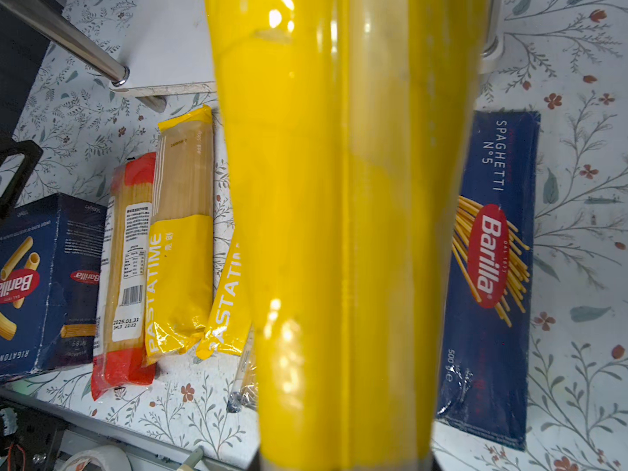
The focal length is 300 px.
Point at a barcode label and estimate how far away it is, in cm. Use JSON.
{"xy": [134, 293], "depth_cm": 35.7}
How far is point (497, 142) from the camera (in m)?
0.272
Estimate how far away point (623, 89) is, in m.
0.291
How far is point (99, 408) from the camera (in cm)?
36.3
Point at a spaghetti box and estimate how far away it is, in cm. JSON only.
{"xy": [37, 277], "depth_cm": 34.9}
